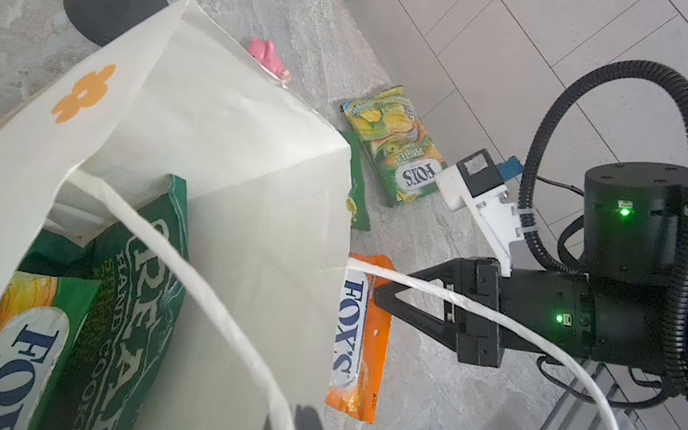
depth difference (pixel [564, 425] farther than pixel [93, 2]): 175 mm
nearest to cam (the dark green REAL crisp packet at [126, 303]|pixel [356, 141]): the dark green REAL crisp packet at [126, 303]
further back: pixel [622, 301] or pixel [356, 6]: pixel [356, 6]
Distance (pixel [538, 47], the dark green REAL crisp packet at [126, 303]): 589 mm
pixel [538, 47] observed depth: 608 mm
camera range to pixel [460, 66]: 683 mm
distance from pixel [460, 66] to pixel [622, 301]: 450 mm
